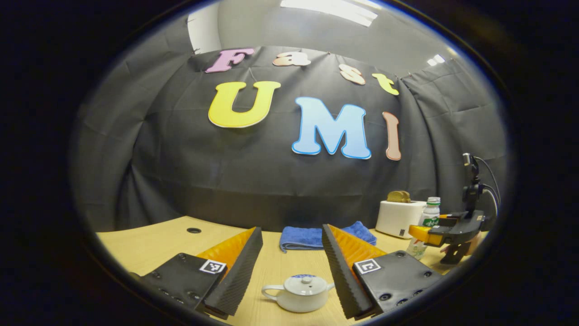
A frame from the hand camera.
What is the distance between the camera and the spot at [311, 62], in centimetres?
around 71.5 cm

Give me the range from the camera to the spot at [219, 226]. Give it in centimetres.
around 52.5 cm

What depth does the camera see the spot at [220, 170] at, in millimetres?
around 552 mm

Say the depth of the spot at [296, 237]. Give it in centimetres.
around 45.6 cm

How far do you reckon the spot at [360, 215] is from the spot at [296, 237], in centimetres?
around 33.2 cm

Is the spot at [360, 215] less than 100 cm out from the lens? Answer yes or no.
yes

